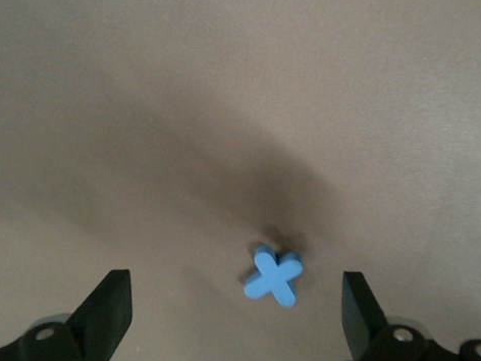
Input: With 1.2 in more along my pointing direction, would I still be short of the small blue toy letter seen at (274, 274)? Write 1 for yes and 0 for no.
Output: 0
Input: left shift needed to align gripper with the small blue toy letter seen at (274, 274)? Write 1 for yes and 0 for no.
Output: 0
